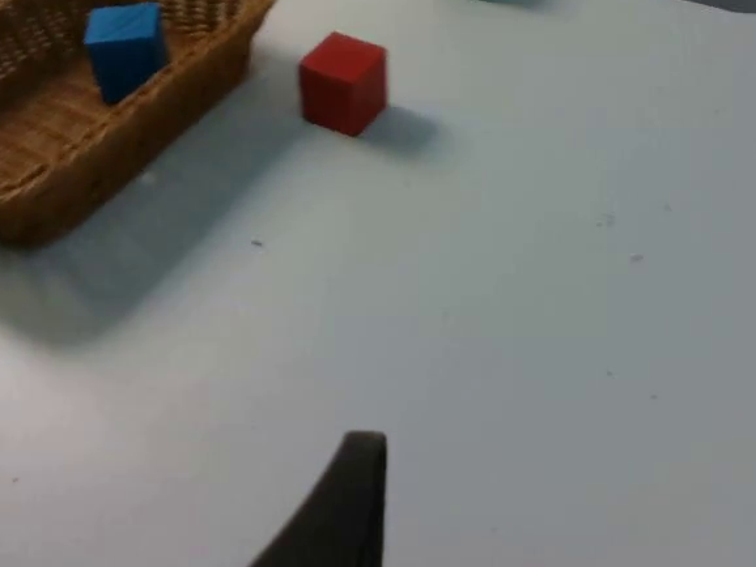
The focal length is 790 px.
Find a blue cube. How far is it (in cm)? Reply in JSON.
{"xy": [124, 47], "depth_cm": 58.6}
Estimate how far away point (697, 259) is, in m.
0.516
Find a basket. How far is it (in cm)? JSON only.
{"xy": [196, 64], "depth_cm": 56.5}
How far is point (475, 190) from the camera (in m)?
0.564
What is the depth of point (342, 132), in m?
0.608
